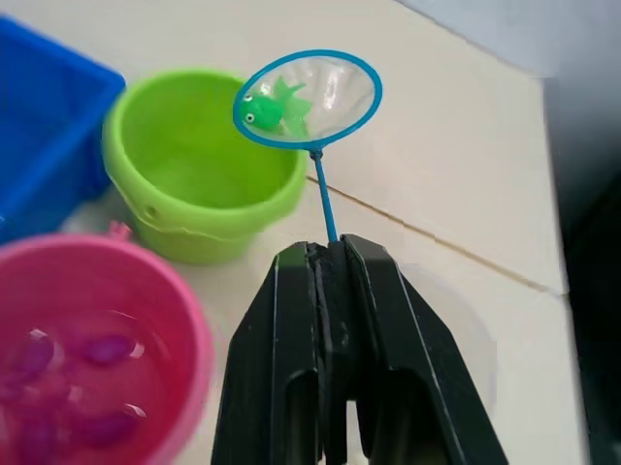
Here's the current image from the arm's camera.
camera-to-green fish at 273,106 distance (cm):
19.7
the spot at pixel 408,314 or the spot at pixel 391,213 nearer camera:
spot at pixel 408,314
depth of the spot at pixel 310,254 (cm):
8.0
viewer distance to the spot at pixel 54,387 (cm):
19.2
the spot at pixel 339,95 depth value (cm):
19.3
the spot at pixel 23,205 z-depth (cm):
17.3
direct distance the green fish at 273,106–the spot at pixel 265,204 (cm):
5.2
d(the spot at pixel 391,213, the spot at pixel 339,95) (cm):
16.0
